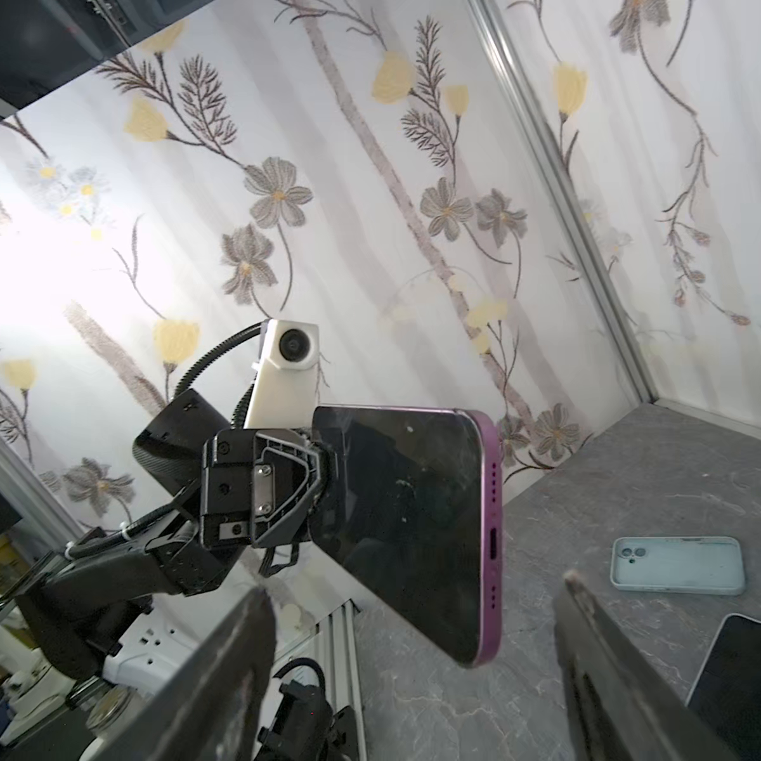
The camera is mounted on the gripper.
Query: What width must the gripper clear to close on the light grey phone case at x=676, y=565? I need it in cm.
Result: 7.2 cm
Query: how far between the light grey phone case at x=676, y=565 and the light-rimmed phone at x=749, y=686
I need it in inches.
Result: 6.0 in
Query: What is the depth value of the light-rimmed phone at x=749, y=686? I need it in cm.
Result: 41.3 cm
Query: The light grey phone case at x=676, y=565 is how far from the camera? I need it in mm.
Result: 557 mm
